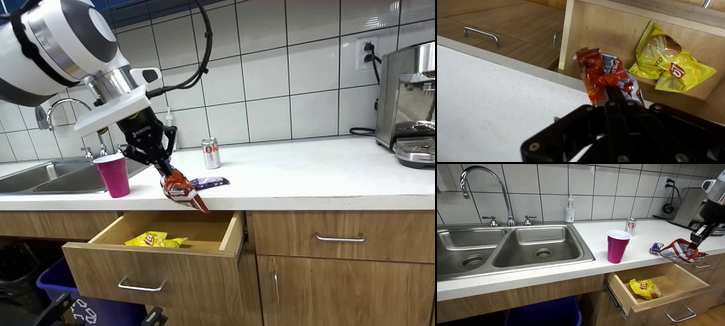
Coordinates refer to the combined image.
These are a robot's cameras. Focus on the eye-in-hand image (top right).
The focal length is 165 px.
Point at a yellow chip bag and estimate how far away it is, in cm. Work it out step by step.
Pixel: (675, 60)
Edges: (638, 44), (693, 87)
Apparent size = sqrt((693 - 638)^2 + (87 - 44)^2) = 70 px
Actual size ≈ 15.3 cm
Depth = focal length * actual size / apparent size = 165 * 15.3 / 70 = 36.1 cm
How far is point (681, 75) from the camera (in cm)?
36.1
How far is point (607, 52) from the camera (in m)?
0.433
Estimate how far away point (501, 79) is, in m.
0.336
